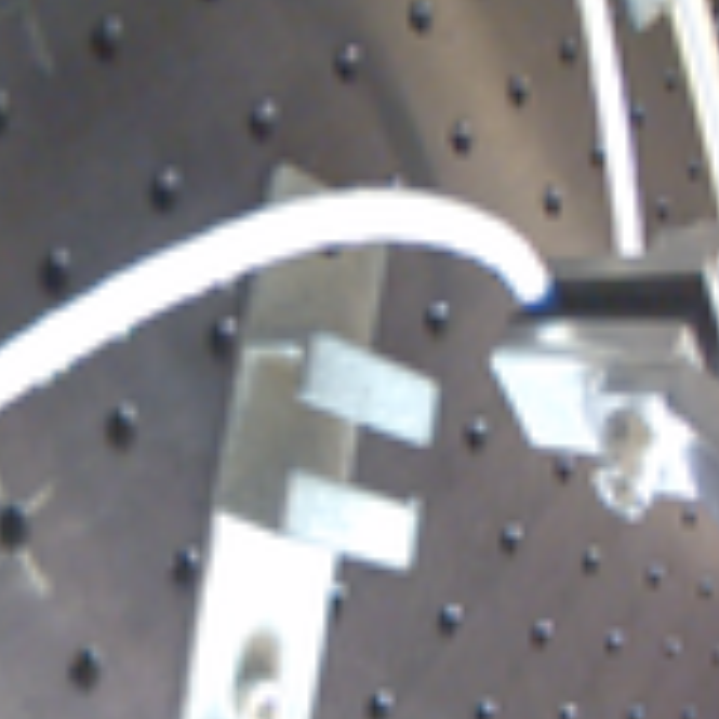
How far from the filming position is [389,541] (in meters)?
0.144

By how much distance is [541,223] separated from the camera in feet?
0.686

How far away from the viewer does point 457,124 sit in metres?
0.193

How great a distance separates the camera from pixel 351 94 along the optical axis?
173mm

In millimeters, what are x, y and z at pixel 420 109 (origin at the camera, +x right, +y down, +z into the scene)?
(14, -45, 185)

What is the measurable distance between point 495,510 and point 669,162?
115mm

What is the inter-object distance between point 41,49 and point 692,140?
0.702 ft

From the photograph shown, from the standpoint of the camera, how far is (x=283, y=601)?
159 mm

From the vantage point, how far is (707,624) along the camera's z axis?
0.857 ft

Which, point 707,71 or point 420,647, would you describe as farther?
point 707,71

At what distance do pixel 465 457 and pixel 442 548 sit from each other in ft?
0.058

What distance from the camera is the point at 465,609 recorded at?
192 millimetres

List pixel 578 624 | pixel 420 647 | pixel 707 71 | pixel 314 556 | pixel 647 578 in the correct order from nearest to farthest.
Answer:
pixel 314 556 < pixel 420 647 < pixel 578 624 < pixel 647 578 < pixel 707 71

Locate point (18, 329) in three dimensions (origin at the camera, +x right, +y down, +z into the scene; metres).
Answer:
(-0.060, -0.004, 0.132)

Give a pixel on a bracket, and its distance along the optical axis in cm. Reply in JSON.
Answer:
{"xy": [314, 488], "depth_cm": 13.5}

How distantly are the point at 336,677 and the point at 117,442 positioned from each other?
63 millimetres

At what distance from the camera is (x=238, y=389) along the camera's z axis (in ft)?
0.507

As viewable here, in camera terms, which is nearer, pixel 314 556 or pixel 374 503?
pixel 374 503
